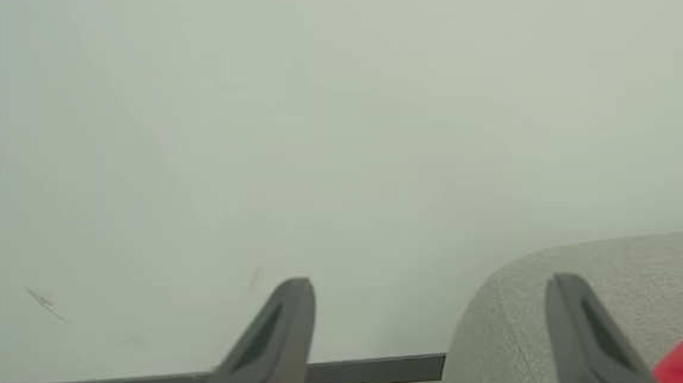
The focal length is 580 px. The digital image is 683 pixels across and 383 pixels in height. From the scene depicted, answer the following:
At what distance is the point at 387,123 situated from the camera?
69.6cm

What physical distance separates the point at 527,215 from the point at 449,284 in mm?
136

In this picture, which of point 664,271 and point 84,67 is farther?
point 84,67

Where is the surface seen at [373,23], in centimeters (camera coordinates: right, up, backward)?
(3.6, 17.0, -65.8)

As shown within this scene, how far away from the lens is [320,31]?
66.3 cm

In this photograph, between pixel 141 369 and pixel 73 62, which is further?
pixel 141 369

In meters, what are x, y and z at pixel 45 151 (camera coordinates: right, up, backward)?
(-0.330, 0.040, -0.716)

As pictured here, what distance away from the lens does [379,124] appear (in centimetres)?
69.6

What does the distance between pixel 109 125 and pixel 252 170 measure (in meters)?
0.16

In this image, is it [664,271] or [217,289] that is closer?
[664,271]

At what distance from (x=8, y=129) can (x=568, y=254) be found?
2.008 feet

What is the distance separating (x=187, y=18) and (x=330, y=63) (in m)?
0.15

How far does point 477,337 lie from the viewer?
17.22 inches

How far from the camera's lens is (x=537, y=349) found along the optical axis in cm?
36.1

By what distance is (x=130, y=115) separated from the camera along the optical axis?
27.59 inches

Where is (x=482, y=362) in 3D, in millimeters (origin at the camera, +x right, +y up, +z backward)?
(104, -124, -410)

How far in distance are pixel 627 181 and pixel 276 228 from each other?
0.44 meters

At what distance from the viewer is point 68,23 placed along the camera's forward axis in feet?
2.19

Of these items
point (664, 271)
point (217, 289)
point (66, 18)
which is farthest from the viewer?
point (217, 289)

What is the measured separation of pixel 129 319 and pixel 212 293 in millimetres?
122

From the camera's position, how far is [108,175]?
0.72m

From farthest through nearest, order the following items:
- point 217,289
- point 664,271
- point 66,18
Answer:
point 217,289
point 66,18
point 664,271

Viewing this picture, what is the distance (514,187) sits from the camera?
71.8cm
